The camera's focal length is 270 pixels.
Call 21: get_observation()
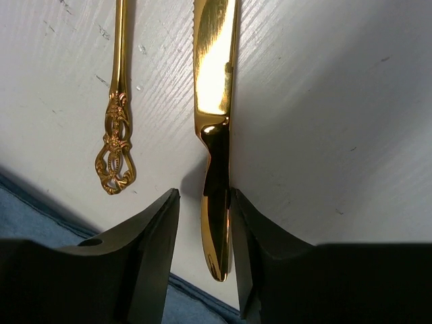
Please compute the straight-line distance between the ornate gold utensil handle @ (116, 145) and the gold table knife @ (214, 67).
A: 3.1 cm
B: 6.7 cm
B
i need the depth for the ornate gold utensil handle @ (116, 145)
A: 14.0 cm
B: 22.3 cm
A
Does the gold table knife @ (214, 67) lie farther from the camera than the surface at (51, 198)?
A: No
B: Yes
A
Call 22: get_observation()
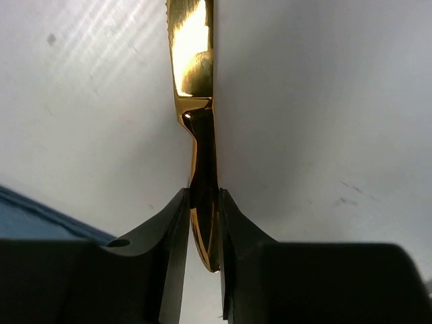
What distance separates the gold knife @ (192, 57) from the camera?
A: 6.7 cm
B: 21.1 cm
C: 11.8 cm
C
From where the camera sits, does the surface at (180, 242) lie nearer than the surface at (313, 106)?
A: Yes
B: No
A
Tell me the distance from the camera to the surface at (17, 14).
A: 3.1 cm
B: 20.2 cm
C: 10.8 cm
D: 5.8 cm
C
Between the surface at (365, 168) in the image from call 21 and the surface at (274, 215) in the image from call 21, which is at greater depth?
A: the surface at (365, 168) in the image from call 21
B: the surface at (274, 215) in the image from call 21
B
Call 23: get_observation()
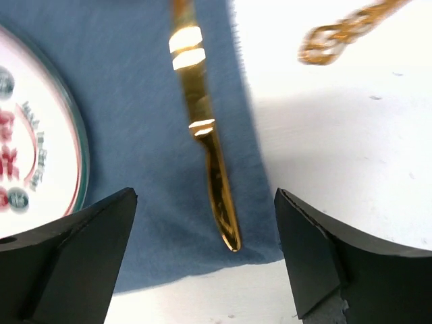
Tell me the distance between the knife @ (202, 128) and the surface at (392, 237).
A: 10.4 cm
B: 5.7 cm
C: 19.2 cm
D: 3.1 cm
C
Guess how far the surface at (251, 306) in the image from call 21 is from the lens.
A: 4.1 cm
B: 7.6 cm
B
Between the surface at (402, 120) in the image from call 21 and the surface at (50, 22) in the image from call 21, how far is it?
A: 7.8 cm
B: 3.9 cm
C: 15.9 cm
C
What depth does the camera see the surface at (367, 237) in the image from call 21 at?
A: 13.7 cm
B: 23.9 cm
A
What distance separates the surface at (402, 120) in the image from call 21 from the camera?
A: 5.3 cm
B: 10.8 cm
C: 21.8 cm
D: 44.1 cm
B
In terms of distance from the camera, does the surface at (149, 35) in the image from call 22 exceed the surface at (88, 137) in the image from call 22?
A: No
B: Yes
A
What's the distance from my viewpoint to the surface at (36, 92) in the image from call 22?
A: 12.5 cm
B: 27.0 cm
A
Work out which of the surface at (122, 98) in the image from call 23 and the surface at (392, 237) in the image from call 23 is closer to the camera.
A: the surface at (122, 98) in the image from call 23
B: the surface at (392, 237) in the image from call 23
A
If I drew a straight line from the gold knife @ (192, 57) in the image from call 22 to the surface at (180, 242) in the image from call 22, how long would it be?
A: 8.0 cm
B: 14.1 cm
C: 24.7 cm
A
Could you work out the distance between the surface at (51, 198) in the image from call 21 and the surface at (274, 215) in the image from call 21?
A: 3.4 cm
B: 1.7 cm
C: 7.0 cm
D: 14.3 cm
D
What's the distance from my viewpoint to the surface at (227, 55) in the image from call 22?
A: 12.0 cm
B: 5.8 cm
A
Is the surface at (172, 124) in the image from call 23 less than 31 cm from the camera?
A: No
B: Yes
B
